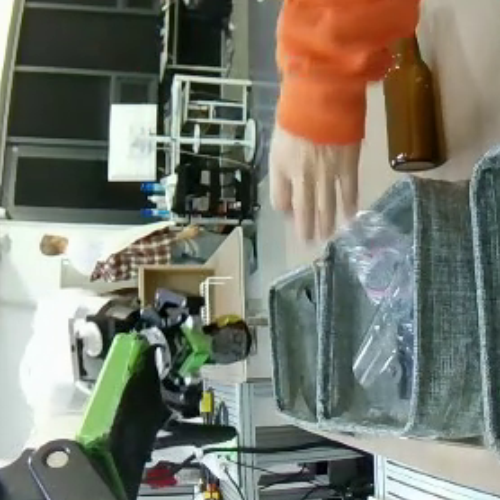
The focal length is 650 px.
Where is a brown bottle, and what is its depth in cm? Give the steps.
Position in the image: (410, 103)
Edges: (386, 107), (434, 101)
Span in pixels = √((434 − 386)² + (107 − 101)²) = 48 px
Physical span ≈ 5.2 cm
Depth = focal length × physical span / span in pixels = 650 × 5.2 / 48 = 70.4 cm
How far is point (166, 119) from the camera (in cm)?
488.5
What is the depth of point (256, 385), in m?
2.378
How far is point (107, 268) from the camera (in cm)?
404.0
